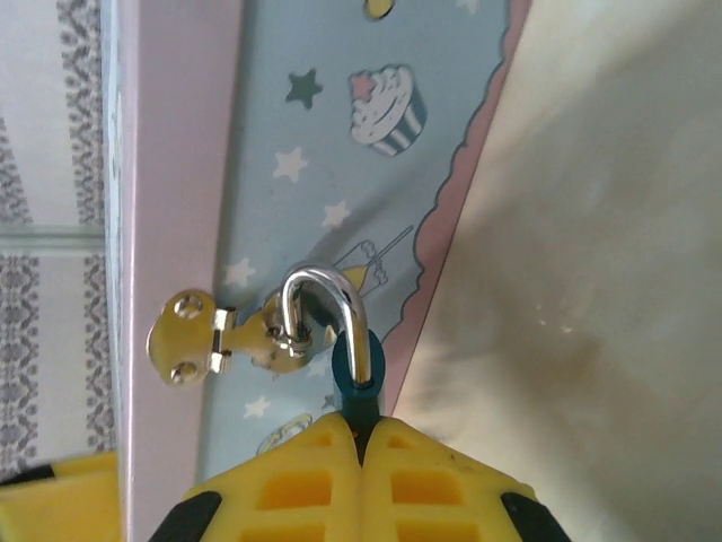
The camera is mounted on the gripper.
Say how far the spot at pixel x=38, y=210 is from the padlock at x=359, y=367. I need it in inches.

30.9 inches

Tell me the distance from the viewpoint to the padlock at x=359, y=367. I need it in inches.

3.5 inches

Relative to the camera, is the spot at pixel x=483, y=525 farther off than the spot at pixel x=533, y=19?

no

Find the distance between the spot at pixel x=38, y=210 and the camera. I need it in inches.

26.8 inches

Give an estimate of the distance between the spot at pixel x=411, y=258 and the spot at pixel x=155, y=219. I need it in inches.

2.3 inches

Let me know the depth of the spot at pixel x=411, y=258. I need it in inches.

4.3 inches

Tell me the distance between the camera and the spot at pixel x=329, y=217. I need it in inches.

3.6 inches

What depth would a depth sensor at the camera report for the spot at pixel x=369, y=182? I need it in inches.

3.6 inches

